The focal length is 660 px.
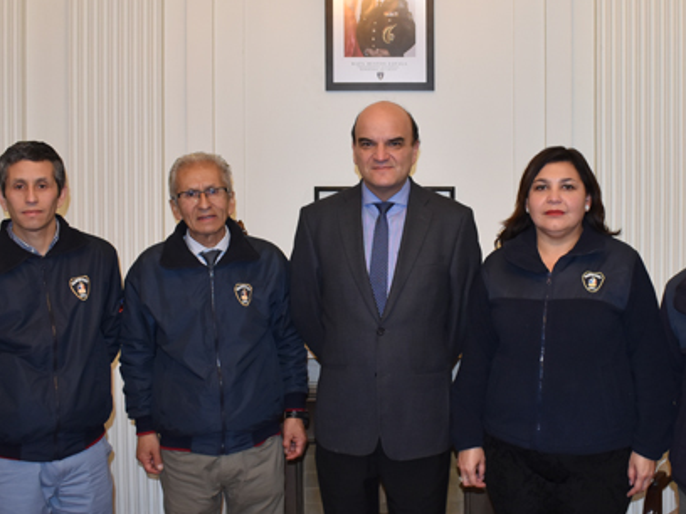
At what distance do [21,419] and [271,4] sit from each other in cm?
203

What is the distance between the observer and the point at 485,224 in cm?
305

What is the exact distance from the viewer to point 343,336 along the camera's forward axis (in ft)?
6.54

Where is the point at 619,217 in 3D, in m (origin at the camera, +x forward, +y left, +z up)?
(2.93, -1.28, 0.18)

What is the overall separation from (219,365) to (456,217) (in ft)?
2.84

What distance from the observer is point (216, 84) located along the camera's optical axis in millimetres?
3126

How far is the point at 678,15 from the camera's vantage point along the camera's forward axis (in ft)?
9.39

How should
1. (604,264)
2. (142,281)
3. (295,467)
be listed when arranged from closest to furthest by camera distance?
(604,264) < (142,281) < (295,467)

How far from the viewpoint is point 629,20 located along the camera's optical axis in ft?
9.47

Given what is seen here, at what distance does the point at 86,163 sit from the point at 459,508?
2.25 m

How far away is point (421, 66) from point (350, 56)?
326 millimetres

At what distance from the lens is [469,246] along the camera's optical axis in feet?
6.73

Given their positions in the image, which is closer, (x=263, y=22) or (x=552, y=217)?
(x=552, y=217)

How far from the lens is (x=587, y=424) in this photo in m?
1.75

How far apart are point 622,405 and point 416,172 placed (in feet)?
5.25

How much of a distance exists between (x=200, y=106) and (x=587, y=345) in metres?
2.09

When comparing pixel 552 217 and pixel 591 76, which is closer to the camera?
pixel 552 217

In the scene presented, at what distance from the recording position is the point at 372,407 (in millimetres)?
1944

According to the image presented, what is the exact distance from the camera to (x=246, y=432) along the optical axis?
6.95 ft

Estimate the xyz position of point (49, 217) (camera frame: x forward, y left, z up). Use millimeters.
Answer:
(2178, 895, 121)

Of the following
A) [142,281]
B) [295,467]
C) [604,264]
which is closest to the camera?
[604,264]

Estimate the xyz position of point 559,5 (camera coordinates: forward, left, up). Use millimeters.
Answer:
(2934, -985, 1147)

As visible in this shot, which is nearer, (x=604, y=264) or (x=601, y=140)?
(x=604, y=264)
